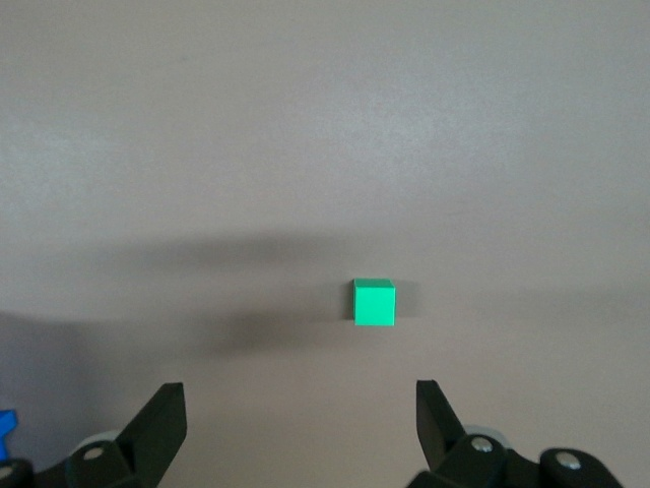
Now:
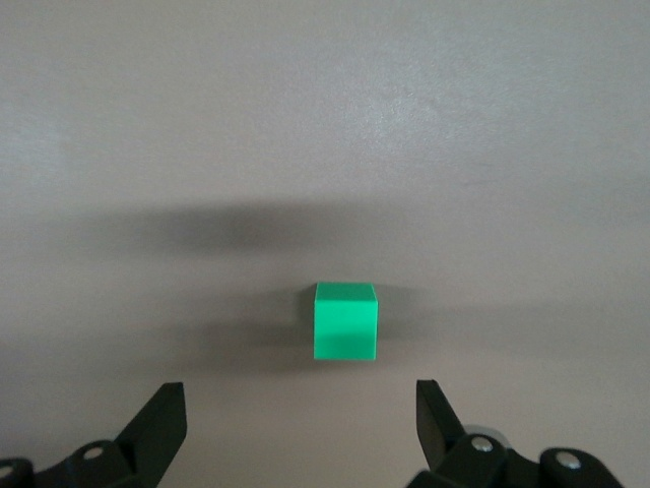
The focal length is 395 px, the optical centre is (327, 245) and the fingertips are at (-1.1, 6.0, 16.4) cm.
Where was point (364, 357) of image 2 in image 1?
[386, 323]
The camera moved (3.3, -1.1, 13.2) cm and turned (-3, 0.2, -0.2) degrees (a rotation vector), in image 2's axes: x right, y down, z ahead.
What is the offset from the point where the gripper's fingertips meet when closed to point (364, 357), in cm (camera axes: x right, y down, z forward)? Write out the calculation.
In image 1: (386, 323)
Lens distortion: small
Without the rotation = (386, 323) rotated by (3, -0.2, 0.2) degrees = (384, 302)
Parallax in y = 302 - 357 = -55 px
Pixels from centre = 302 - 245 = 57 px
Depth = (focal length · move down - pixels from centre · move ahead) / parallax = (395 · (-1.1) - 57 · 13.2) / (-55) = (-434.5 - 752.4) / (-55) = -1186.9 / (-55) = 21.6 cm
Right of the camera = (x - centre x) · depth / focal length = (364 - 327) · 21.6 / 395 = 2.0 cm
Down from the camera = (y - centre y) · depth / focal length = (357 - 245) · 21.6 / 395 = 6.1 cm
Offset = (right, down, depth) - fingertips = (2.0, 6.1, 21.6) - (-1.1, 6.0, 16.4) = (3.1, 0.1, 5.2) cm
Would closing now pinch that exact spot? no
